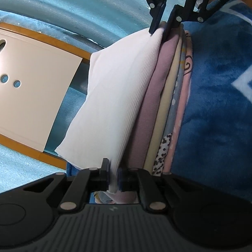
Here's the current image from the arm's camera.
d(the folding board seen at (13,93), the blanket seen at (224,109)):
531 mm
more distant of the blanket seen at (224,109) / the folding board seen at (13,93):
the folding board
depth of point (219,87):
144 mm
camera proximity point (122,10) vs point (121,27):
point (122,10)
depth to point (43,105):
434 mm
